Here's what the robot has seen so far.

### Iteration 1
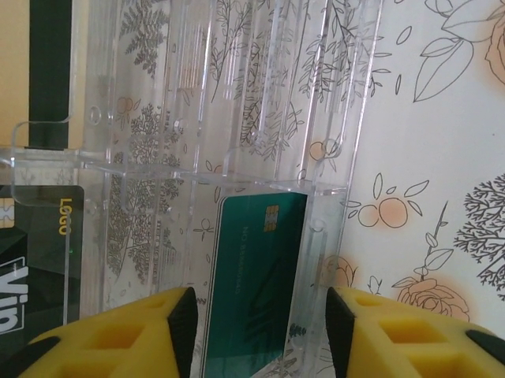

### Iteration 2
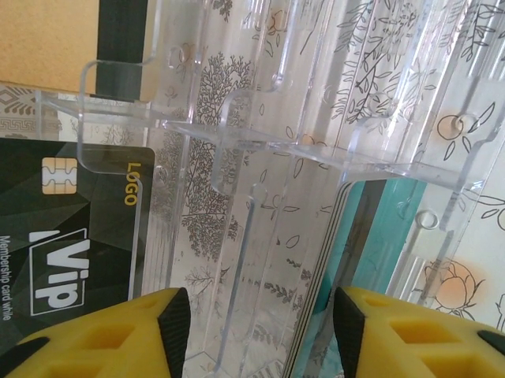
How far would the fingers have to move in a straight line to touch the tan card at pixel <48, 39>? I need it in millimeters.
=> 92 millimeters
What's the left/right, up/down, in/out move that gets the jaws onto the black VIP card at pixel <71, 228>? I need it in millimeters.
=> 59 millimeters left, 20 millimeters up, 10 millimeters forward
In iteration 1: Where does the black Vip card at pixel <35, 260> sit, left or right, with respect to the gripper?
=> Left
